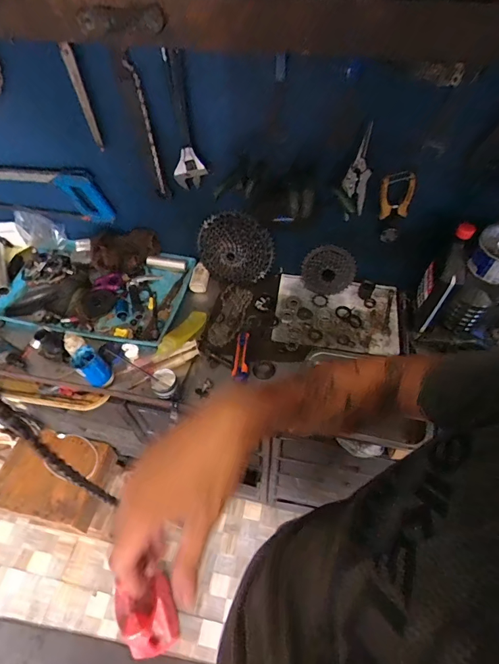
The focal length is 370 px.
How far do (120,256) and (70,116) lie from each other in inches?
13.58

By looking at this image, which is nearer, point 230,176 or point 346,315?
point 230,176

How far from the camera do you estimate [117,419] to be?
1.061m

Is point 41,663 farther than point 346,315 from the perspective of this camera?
Yes

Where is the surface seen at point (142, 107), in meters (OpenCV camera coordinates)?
(-0.202, -0.425, 0.708)

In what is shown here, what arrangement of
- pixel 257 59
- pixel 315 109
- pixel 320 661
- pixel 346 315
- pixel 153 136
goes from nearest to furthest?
pixel 320 661 → pixel 257 59 → pixel 315 109 → pixel 153 136 → pixel 346 315

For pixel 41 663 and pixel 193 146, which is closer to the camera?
pixel 193 146

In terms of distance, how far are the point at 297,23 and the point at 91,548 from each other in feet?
5.661

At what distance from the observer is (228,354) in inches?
34.51

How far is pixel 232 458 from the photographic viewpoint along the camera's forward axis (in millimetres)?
280

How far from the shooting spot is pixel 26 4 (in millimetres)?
434

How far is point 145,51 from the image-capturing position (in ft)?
2.047

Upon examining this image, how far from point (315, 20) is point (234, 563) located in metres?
1.580

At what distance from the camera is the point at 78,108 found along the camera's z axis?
73.7 cm

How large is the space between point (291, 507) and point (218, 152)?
1.265 m

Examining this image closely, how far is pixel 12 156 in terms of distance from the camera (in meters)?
0.860

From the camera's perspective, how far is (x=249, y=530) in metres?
1.467

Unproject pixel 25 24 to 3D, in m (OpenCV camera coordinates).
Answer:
(-0.273, -0.375, 0.457)

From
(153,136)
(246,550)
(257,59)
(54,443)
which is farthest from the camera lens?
(246,550)

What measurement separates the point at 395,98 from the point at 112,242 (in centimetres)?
72.5

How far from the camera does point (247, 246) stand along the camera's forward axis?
0.906 metres

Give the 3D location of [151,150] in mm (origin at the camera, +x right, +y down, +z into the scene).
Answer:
(-204, -380, 782)

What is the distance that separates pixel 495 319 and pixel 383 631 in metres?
0.884
